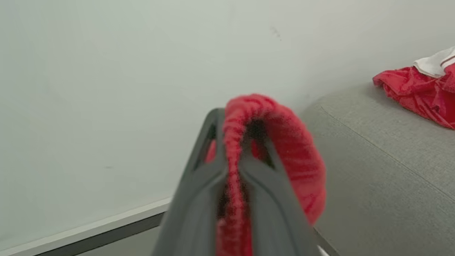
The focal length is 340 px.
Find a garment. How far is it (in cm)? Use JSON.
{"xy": [441, 88], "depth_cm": 53.6}
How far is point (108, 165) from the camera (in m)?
0.645
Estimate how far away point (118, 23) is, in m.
0.542
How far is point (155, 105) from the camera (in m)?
0.638
